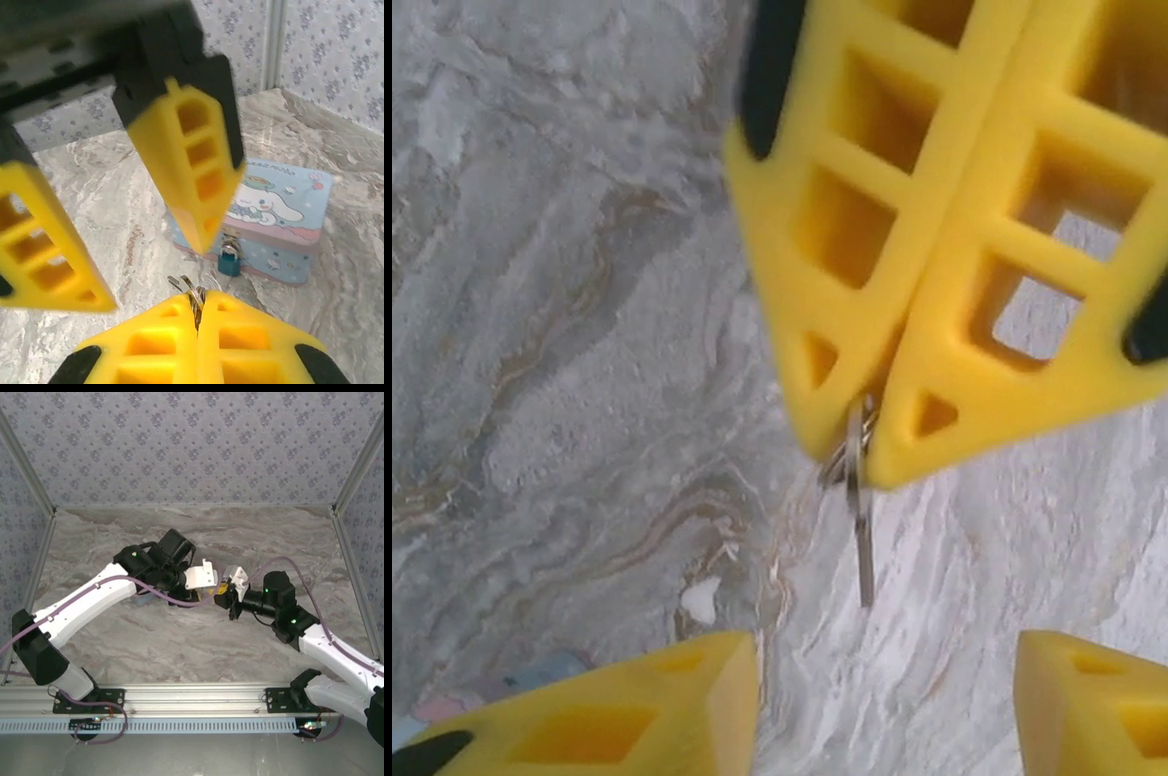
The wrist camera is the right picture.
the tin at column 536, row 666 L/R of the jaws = Left.
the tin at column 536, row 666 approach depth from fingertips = 5.6 inches.
